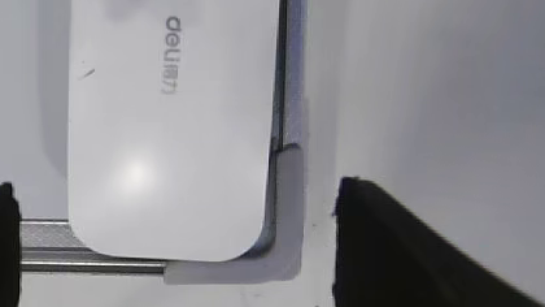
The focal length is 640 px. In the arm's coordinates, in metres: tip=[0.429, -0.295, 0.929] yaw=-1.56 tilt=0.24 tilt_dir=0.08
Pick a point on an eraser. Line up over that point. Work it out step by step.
Eraser: at (175, 40)
Where the gripper would land: (174, 130)
Gap right in the image: about 0.000 m
Gap up in the image: about 0.027 m
Image right, in the arm's axes = (cos(yaw), sin(yaw)) = (cos(-1.56), sin(-1.56)) = (0.011, -1.000)
Image up, in the arm's axes = (-sin(yaw), cos(yaw)) = (1.000, 0.011)
Move = gap right * image right + gap up * image up = 0.000 * (0.011, -1.000) + 0.027 * (1.000, 0.011) = (0.027, 0.000) m
New position = tip + move = (0.429, -0.295) + (0.027, 0.000) = (0.456, -0.295) m
Length of the move = sqrt(0.027^2 + 0.000^2) = 0.027 m
Lined up to begin with (within 0.02 m)? 0.027 >= 0.02, so no
